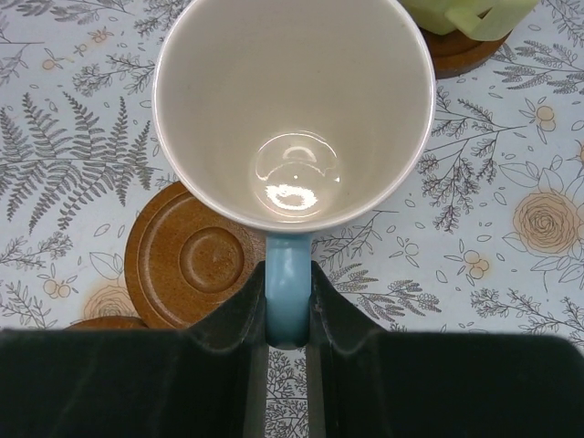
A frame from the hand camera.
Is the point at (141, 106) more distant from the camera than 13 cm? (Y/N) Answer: Y
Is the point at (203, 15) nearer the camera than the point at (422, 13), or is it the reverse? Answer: point at (203, 15)
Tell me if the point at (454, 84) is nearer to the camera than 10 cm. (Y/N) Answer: N
